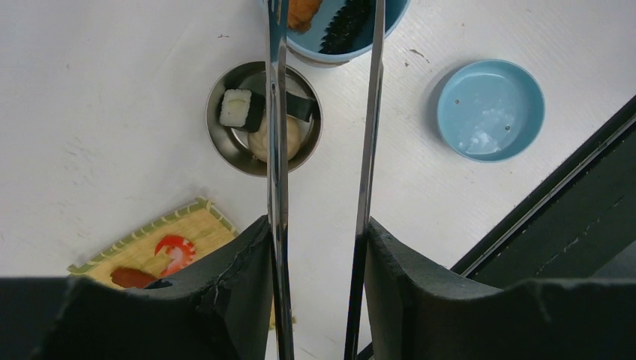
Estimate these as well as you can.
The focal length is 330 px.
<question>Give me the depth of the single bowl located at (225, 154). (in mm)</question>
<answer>357</answer>
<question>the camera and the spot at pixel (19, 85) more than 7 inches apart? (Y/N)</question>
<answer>Y</answer>
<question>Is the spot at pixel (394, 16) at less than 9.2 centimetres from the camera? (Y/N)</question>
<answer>N</answer>
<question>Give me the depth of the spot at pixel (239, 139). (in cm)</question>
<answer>36.8</answer>
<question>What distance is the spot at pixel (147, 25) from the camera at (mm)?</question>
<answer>347</answer>
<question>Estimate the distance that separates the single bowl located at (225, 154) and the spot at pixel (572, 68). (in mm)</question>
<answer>407</answer>
